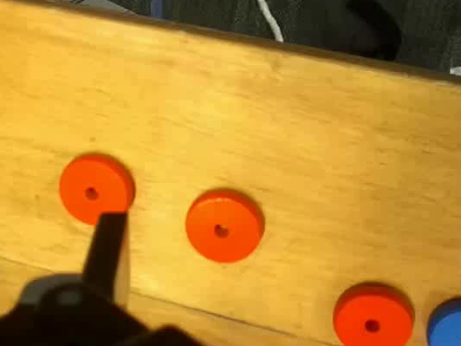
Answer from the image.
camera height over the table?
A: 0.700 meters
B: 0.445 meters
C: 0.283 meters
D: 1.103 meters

C

